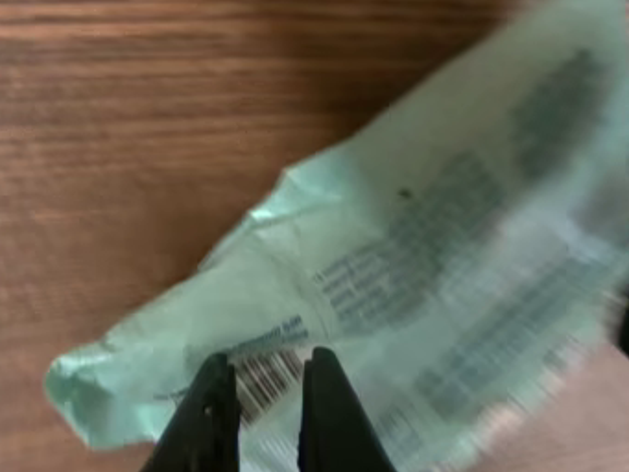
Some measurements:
If a cloth were dragged sideways across the view toward the right, which would be the final one it met, the barcode seen at (268, 373) or the pale green packet seen at (438, 249)? Answer: the pale green packet
Which object has less sideways clearance from the picture's left border, the pale green packet seen at (438, 249) or the barcode seen at (268, 373)? Answer: the barcode
